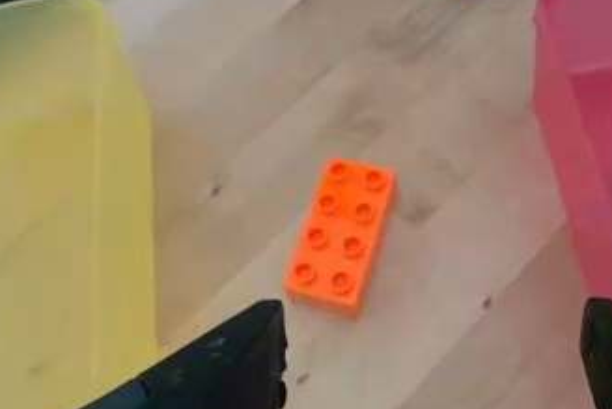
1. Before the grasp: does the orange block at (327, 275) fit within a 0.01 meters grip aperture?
no
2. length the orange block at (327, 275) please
Best guess, 0.064 meters.
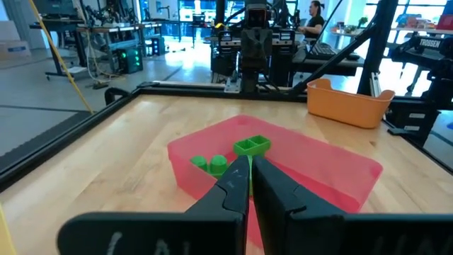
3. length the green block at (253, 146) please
Best guess, 0.067 meters.
